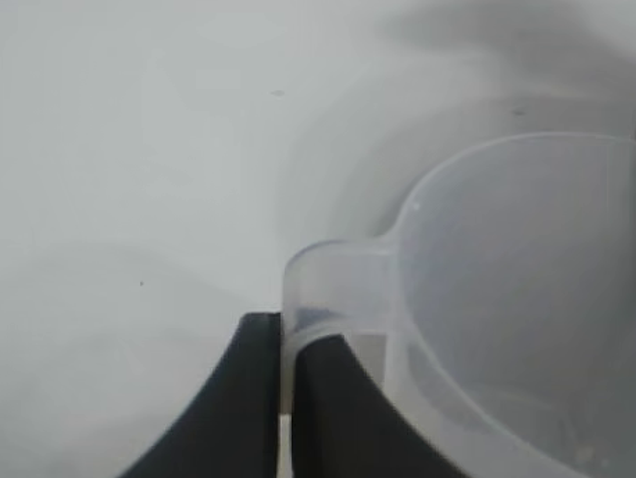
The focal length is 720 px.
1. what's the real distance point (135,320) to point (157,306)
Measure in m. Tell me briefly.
0.008 m or so.
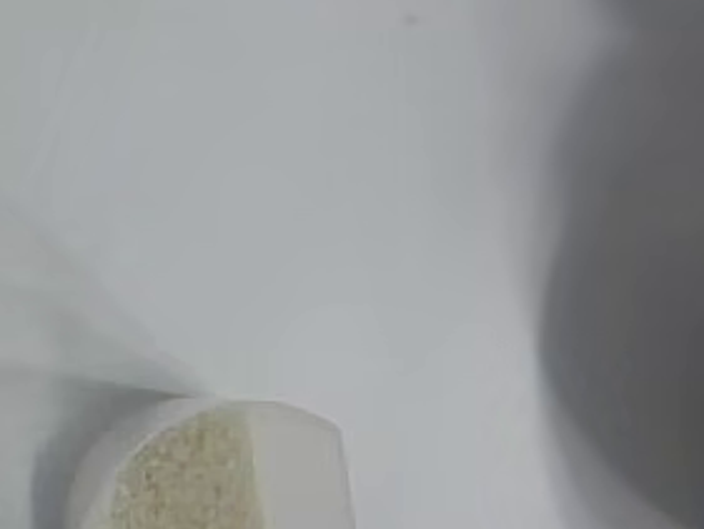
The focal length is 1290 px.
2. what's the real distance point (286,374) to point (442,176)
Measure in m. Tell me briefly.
0.075 m or so.
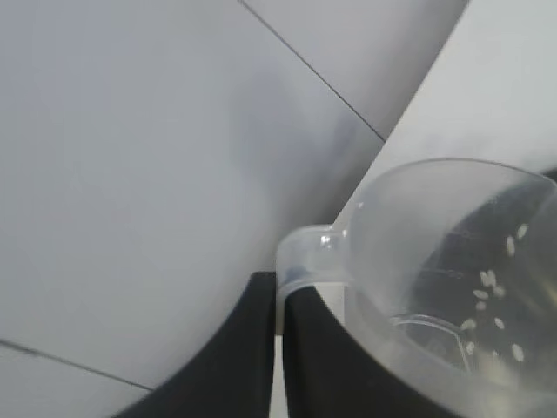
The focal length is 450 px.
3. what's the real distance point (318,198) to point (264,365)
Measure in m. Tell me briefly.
0.488 m or so.
